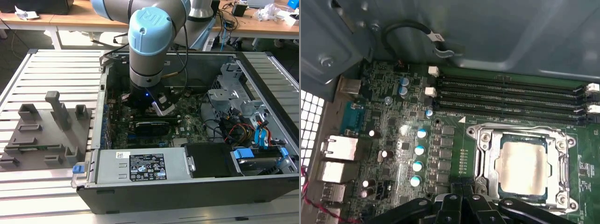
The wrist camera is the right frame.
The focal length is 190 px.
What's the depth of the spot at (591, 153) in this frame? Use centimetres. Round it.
17 centimetres
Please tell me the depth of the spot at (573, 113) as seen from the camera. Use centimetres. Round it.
18 centimetres
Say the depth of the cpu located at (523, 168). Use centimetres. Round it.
16 centimetres
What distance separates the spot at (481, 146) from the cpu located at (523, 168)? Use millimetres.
41 millimetres
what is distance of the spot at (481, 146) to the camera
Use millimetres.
168 millimetres
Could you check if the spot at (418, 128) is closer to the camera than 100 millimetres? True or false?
false
